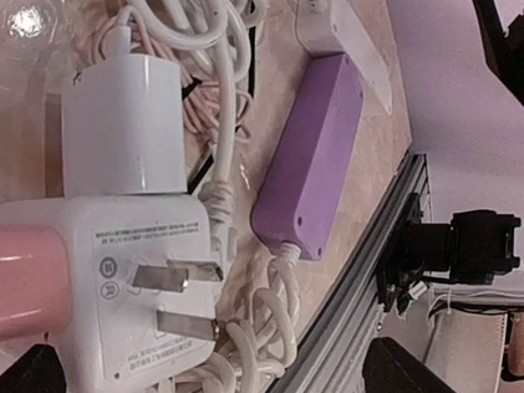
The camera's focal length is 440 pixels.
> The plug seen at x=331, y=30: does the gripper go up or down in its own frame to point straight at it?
Up.
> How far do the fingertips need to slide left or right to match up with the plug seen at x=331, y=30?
9.6 cm to the right.
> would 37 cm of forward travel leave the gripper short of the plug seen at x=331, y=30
No.
